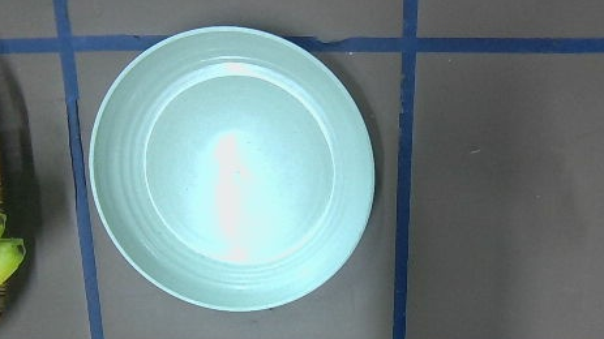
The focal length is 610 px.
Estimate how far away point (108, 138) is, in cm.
42.2
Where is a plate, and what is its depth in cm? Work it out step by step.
Location: (232, 155)
Edge pixels: (90, 169), (373, 169)
Apparent span = 373 - 90 = 283 px
Actual span ≈ 19.7 cm
Distance from the camera = focal length * actual span / apparent span = 610 * 19.7 / 283 = 42.5 cm
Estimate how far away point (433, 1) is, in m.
0.414
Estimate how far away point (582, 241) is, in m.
0.461
